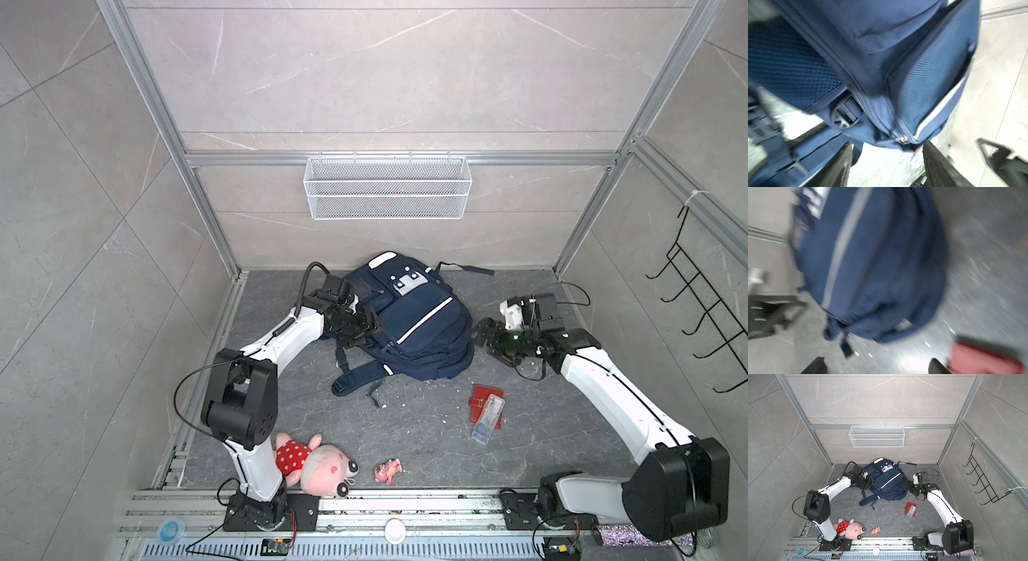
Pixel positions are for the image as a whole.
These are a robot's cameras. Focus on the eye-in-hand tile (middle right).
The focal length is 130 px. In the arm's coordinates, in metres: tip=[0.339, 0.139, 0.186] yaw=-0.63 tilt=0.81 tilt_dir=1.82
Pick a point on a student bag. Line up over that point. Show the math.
Student bag: pixel (869, 265)
Spot straight below the gripper: (937, 320)
Error right in the image ≈ -0.063 m
Error up in the image ≈ 0.085 m
Image right, in the arm's axes = (cos(yaw), sin(yaw)) = (cos(-0.63), sin(-0.63)) = (0.808, -0.589)
Image up, in the arm's axes = (-sin(yaw), cos(yaw)) = (0.589, 0.808)
Move = error right · image right + error up · image up = -0.063 · (0.808, -0.589) + 0.085 · (0.589, 0.808) = (-0.001, 0.106) m
Goal = tip + move = (0.339, 0.139) + (-0.001, 0.106) = (0.338, 0.245) m
Distance to move = √((-0.001)² + 0.106²) = 0.106 m
Lined up to begin with (within 0.02 m)? 0.106 ≥ 0.02, so no
